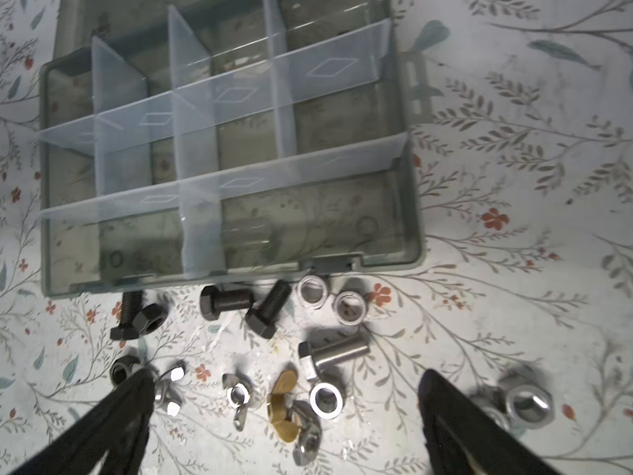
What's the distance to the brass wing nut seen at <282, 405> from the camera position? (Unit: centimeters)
20.2 centimeters
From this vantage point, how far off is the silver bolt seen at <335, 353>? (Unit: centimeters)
19.3 centimeters
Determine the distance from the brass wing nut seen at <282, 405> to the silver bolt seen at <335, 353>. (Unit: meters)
0.058 meters
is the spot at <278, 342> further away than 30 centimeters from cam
No
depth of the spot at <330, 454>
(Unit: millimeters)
207 millimeters
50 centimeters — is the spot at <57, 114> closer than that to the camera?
Yes
